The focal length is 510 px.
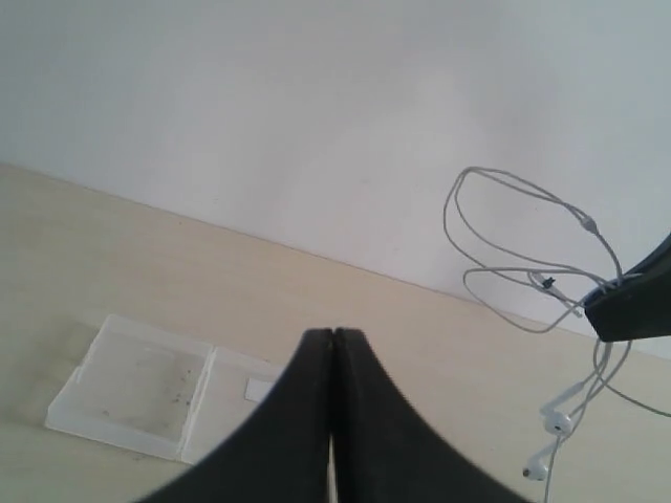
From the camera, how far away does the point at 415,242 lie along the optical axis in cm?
71.8

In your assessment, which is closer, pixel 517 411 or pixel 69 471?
pixel 69 471

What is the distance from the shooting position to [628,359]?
0.792 metres

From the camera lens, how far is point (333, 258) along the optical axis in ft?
2.382

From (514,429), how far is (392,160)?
33.7 centimetres

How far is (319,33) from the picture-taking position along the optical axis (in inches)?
22.56

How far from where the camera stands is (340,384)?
0.094 metres

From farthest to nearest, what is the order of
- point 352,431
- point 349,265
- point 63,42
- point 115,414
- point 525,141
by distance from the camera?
point 349,265 > point 525,141 > point 63,42 > point 115,414 > point 352,431

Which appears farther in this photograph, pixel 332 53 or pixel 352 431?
pixel 332 53

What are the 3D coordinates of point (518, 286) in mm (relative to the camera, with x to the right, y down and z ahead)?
(273, 86, 764)

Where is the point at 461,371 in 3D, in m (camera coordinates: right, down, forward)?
(0.151, 0.168, 0.608)

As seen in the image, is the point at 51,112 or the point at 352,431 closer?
the point at 352,431

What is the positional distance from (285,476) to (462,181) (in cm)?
64.1

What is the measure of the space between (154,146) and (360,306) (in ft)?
1.054

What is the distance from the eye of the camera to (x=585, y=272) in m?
0.695

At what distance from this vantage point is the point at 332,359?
9.9cm

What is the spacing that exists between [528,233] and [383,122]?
267mm

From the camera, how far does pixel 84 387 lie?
40.5 centimetres

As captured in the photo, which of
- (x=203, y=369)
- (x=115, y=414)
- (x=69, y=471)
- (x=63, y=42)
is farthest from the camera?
(x=63, y=42)

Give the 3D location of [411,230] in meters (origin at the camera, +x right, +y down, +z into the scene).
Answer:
(0.108, 0.002, 0.709)

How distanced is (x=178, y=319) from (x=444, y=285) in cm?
39.9

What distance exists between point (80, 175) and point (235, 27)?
0.270m

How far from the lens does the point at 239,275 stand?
2.016 feet
